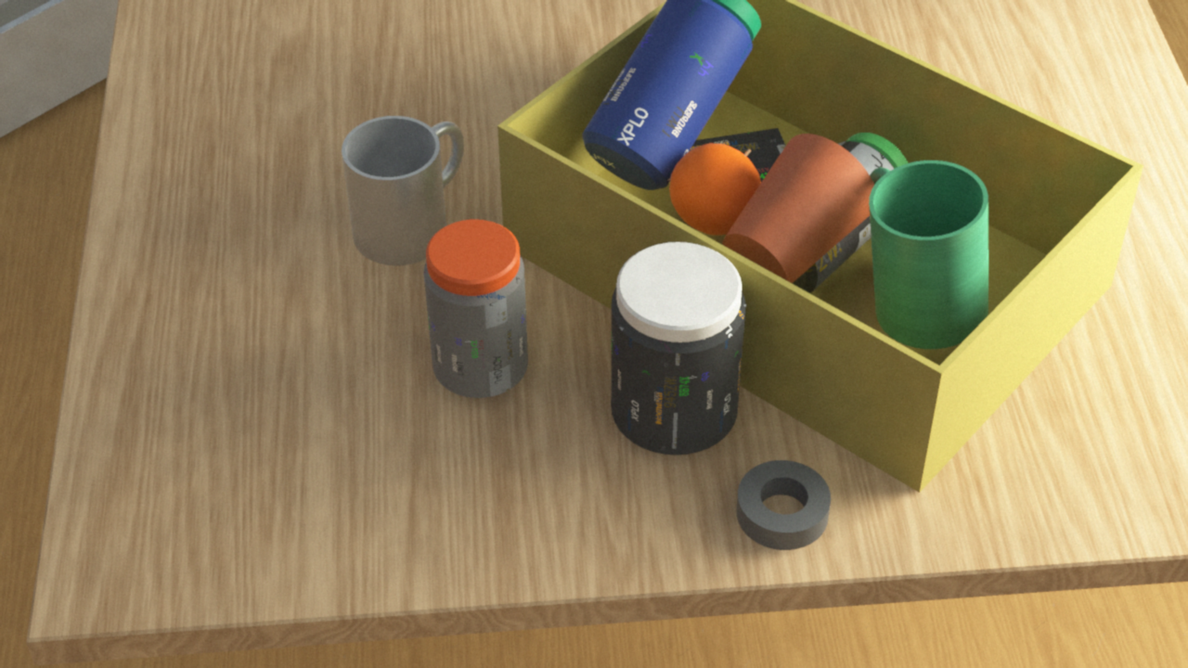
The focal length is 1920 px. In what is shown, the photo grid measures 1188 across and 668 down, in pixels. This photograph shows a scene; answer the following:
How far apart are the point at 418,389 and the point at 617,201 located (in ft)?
0.645

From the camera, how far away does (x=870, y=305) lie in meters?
1.428

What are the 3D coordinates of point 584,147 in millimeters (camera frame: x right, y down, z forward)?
(-8, -145, 1493)

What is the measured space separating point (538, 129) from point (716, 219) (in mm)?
153

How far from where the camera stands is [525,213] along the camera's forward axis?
56.41 inches

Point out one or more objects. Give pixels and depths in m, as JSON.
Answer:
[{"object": "jar", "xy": [670, 88], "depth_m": 1.396}, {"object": "mug", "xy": [929, 271], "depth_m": 1.276}]

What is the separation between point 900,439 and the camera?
128.8cm

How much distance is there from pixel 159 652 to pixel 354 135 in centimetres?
41.6

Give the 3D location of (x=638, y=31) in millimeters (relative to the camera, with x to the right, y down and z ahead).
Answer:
(34, -232, 1473)

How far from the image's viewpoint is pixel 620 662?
1.949 m

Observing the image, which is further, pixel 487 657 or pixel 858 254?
pixel 487 657

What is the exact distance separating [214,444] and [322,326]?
5.17 inches

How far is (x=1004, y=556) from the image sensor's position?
1271 millimetres

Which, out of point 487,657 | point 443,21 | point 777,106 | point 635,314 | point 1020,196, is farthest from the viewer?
point 487,657

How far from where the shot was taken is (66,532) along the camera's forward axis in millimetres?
1288

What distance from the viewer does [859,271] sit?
1.453 meters

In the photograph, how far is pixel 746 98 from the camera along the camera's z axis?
1590mm

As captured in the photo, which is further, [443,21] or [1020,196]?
[443,21]
